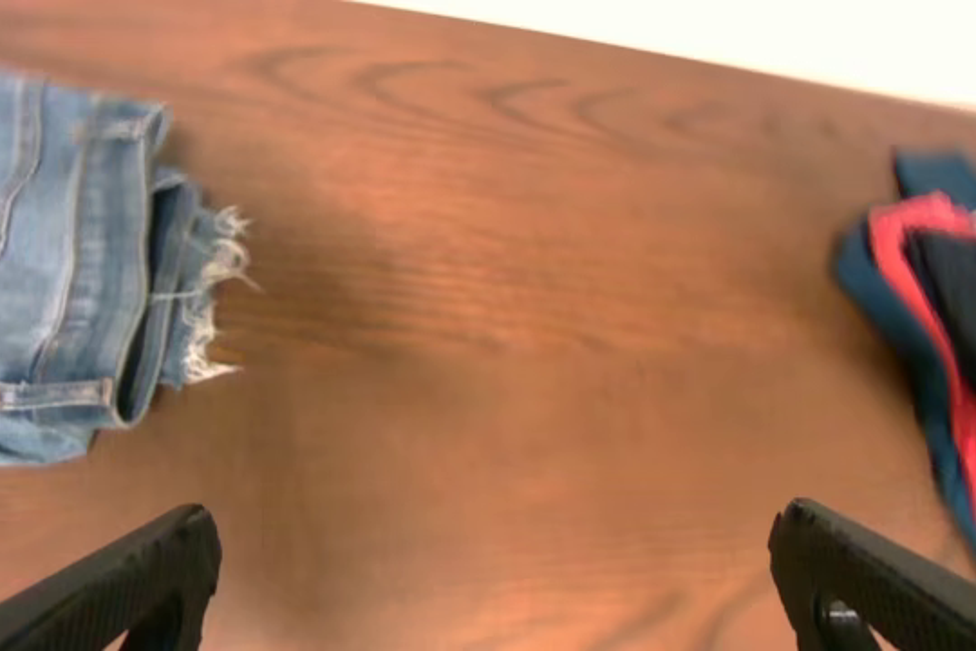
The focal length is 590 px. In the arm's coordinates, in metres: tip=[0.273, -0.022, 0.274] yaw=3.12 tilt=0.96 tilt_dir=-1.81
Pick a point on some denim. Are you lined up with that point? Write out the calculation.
Denim: at (76, 252)
Going straight down, the gripper lands at: (345, 595)
Offset right in the image: about -0.168 m
Offset up in the image: about 0.162 m
Image right, in the arm's axes = (cos(yaw), sin(yaw)) = (cos(3.12), sin(3.12)) = (-1.000, 0.022)
Image up, in the arm's axes = (-sin(yaw), cos(yaw)) = (-0.022, -1.000)
Move = offset right * image right + offset up * image up = -0.168 * (-1.000, 0.022) + 0.162 * (-0.022, -1.000) = (0.164, -0.166) m
Target = tip + move = (0.273, -0.022) + (0.164, -0.166) = (0.437, -0.188) m
Distance to move = sqrt(0.164^2 + (-0.166)^2) = 0.233 m
Lined up (within 0.02 m)? 0.233 >= 0.02, so no
